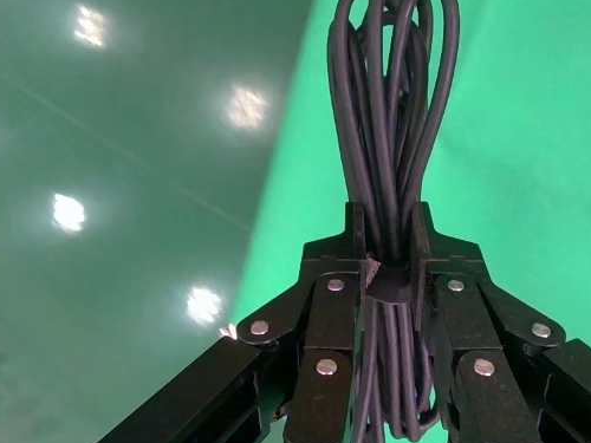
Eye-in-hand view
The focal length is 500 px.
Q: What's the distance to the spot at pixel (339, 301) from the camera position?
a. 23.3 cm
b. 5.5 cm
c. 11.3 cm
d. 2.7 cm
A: c
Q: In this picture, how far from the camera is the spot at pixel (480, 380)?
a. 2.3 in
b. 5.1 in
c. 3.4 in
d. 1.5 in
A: c
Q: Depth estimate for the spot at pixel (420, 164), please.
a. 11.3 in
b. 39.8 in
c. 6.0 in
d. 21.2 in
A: c
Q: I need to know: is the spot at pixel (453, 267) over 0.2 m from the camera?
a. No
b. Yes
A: a
